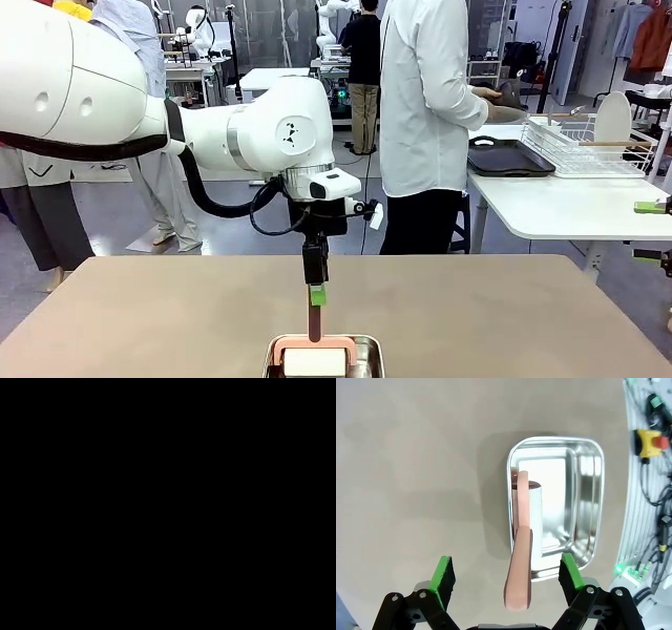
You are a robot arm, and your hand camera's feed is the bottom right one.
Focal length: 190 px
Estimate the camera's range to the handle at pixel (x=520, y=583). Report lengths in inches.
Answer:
The camera is 5.5 in from the handle at pixel (x=520, y=583).
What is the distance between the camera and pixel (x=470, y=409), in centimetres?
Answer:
Its depth is about 22.1 cm.
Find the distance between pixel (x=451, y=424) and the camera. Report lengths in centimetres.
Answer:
It's about 22.2 cm away.
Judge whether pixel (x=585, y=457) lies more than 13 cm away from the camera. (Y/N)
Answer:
Y
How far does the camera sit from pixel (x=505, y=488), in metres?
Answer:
I'd estimate 0.259 m.
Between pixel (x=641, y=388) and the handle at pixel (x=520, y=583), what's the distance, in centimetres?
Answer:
Roughly 66.5 cm in a straight line.
